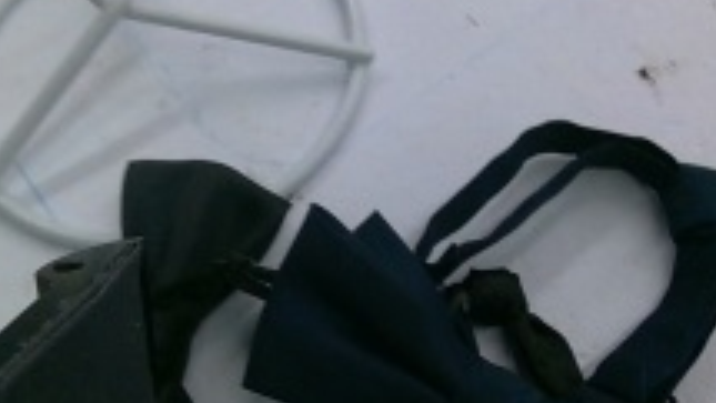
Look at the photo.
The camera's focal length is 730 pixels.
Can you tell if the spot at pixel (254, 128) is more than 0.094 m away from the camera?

Yes

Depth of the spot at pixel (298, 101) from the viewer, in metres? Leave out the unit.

0.231

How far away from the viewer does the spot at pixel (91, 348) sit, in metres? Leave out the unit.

0.080

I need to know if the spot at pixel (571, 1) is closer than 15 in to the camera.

Yes

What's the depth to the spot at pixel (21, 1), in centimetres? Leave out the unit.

26.2

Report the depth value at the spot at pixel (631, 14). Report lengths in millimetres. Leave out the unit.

236

